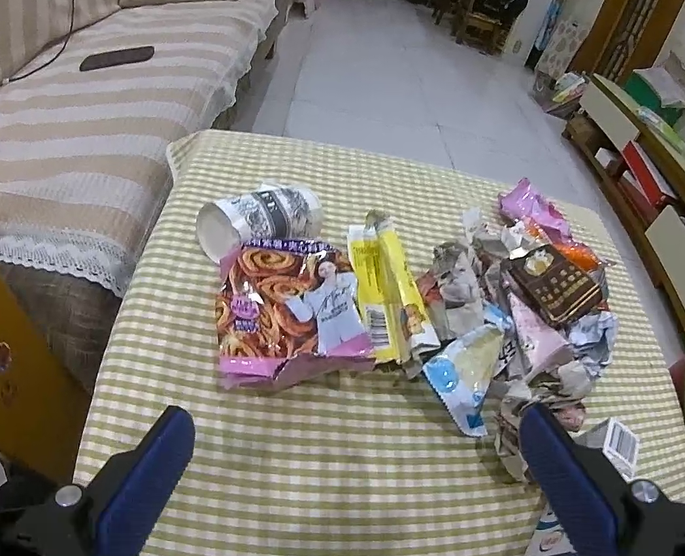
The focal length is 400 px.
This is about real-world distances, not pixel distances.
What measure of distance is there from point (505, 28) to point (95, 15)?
2708 mm

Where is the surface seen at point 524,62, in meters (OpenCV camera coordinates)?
(1.399, -1.710, 2.599)

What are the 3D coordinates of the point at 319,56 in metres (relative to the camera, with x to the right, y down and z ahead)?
(-0.121, -1.110, 1.801)

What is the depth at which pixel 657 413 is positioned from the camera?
0.29m

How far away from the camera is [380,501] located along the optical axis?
0.709 ft

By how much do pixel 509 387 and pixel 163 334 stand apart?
0.761 feet

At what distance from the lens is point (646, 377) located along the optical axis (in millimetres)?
320

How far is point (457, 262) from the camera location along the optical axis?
0.869 ft

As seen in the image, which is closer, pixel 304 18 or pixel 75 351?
pixel 75 351

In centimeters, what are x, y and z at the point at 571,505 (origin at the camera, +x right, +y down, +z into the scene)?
(5.2, 5.1, 7.0)

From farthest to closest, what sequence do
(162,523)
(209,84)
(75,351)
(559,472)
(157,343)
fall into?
(209,84) > (75,351) > (157,343) > (162,523) > (559,472)

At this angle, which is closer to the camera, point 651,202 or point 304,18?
point 651,202

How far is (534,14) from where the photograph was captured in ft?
7.48

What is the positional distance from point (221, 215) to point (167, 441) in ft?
0.71

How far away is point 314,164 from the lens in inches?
16.33

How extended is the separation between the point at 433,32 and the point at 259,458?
3231mm

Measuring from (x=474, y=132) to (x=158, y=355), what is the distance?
161.4 centimetres

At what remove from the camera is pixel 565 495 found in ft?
0.24

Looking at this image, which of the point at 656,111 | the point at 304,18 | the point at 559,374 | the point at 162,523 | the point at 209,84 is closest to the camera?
the point at 162,523

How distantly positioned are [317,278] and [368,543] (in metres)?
0.16

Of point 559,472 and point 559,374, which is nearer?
point 559,472

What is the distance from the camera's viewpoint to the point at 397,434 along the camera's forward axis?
9.74 inches

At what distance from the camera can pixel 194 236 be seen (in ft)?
1.05
